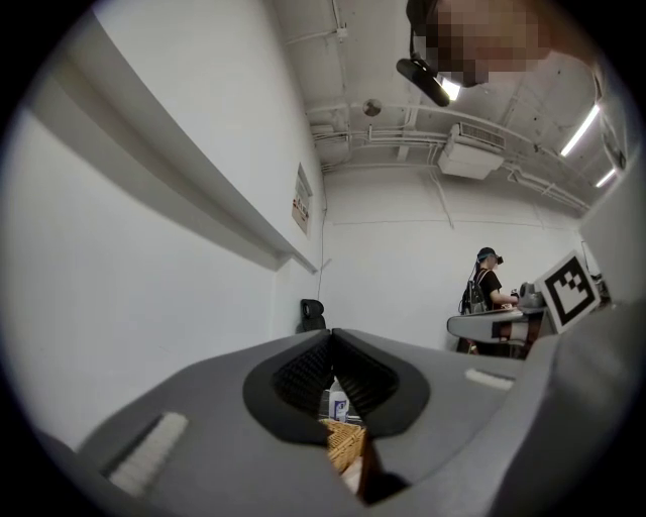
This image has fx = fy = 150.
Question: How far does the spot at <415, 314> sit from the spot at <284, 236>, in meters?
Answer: approximately 1.528 meters

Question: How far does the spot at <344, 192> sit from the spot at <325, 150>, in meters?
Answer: approximately 0.613 meters

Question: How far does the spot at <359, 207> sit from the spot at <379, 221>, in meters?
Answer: approximately 0.312 meters

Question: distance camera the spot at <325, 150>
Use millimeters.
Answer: approximately 1771 millimeters

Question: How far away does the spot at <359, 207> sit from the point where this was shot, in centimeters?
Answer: approximately 189.2 centimeters

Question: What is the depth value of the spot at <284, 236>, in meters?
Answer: approximately 0.841 meters

